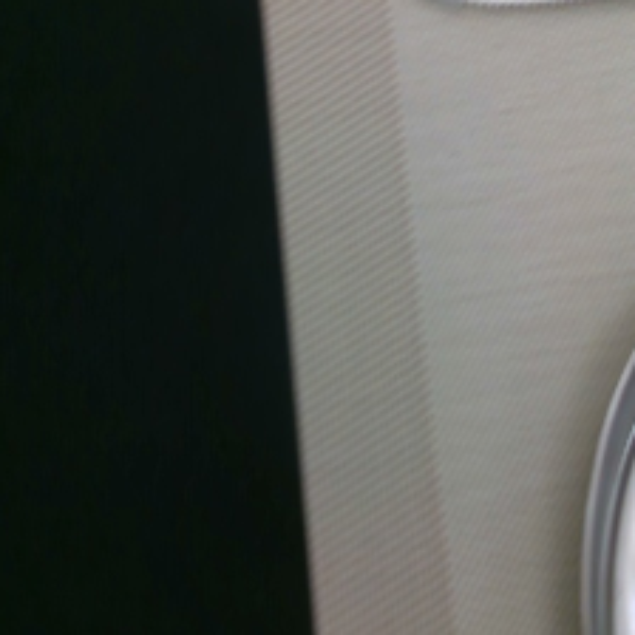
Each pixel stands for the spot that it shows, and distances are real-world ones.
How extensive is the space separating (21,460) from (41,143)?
0.227 feet

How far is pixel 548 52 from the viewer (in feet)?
0.766

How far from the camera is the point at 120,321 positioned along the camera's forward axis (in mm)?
224

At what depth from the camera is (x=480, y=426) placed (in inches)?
8.65

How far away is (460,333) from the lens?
22.3cm

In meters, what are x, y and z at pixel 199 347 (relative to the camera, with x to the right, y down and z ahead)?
(-0.041, 0.006, 0.223)

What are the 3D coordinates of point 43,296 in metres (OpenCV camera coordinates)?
(-0.091, -0.005, 0.225)

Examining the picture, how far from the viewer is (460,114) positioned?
9.12 inches

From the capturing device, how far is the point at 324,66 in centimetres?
23.4

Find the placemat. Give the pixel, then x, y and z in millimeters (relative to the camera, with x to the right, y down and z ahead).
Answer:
(483, 284), at (50, -7, 225)

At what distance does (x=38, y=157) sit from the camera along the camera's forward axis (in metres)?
0.231

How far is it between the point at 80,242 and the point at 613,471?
0.172 m

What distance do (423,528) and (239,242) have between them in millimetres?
85

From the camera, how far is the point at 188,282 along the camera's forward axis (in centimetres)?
22.5

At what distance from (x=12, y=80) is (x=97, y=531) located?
104 millimetres
